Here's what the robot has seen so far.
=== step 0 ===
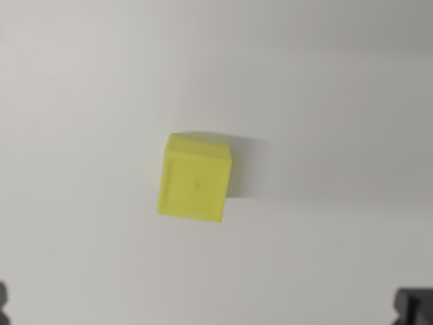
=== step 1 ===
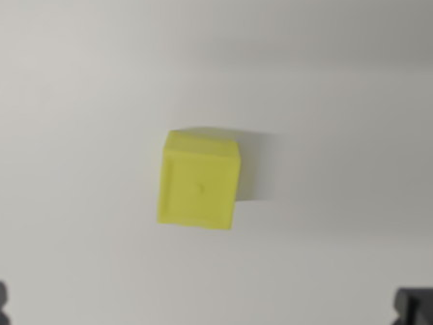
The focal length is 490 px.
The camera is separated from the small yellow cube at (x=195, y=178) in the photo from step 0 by 15.1 inches.
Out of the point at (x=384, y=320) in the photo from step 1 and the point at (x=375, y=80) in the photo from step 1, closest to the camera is the point at (x=375, y=80) in the photo from step 1.
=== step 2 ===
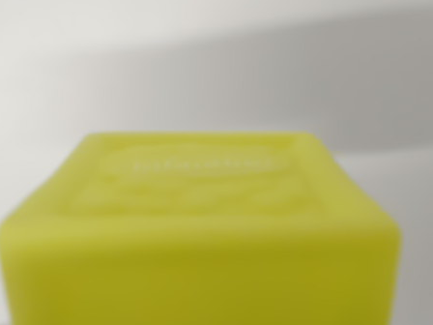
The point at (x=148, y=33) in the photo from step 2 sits 8.7 inches from the camera.
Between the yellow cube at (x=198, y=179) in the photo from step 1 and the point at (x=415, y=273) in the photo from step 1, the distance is 8.4 inches.
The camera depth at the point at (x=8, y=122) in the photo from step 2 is 9.1 inches.
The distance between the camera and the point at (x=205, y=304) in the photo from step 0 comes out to 18.9 inches.
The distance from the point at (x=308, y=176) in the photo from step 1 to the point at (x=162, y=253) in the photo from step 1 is 5.4 inches.
